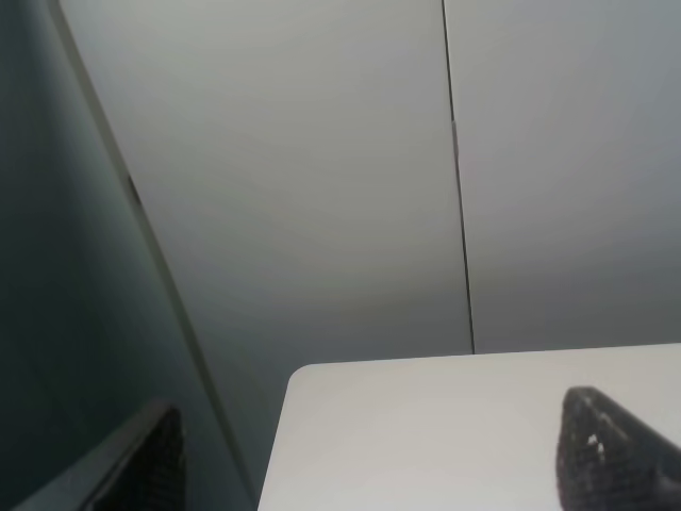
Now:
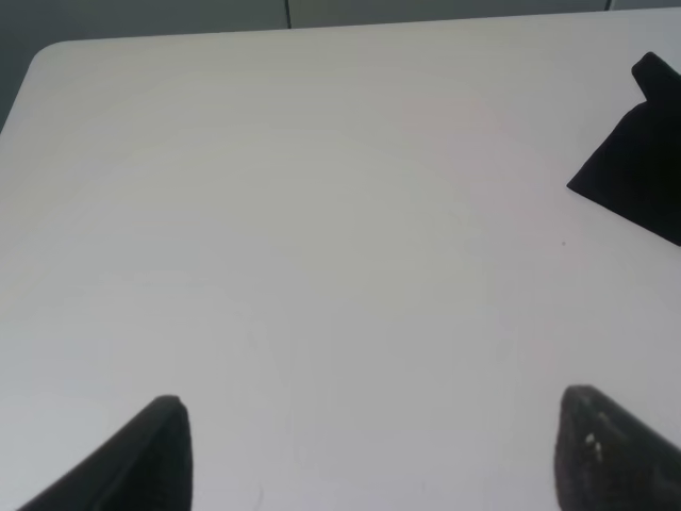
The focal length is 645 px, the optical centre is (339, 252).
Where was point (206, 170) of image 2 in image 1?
[424, 493]
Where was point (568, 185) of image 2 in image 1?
out of view
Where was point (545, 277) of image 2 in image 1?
out of view
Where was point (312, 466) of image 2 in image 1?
out of view
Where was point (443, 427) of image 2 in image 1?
out of view
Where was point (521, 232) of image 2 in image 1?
out of view
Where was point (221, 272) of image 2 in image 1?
out of view
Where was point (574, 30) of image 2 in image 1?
out of view
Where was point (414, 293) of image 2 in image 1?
out of view
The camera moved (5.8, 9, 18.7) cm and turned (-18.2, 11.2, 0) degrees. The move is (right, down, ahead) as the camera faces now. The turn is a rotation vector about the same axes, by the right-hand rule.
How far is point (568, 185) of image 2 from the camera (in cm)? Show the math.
Match in image 1: out of view, so can't triangulate
Estimated depth ≈ 50.0 cm
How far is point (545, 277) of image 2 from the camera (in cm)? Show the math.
Match in image 1: out of view, so can't triangulate
Estimated depth ≈ 44.6 cm
